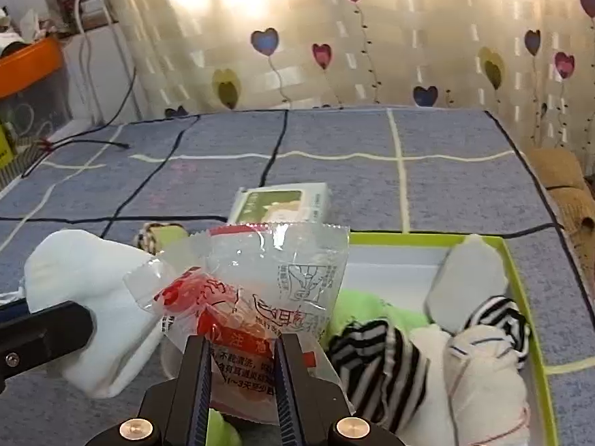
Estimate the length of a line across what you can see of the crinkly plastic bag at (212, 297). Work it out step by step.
Actual size ≈ 6.8 cm
Edge pixels: (131, 272), (322, 331)
Size in pixels = √((322 − 131)² + (331 − 272)²) = 200 px
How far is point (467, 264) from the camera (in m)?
0.281
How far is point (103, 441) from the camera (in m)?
0.074
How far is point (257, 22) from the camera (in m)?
0.627
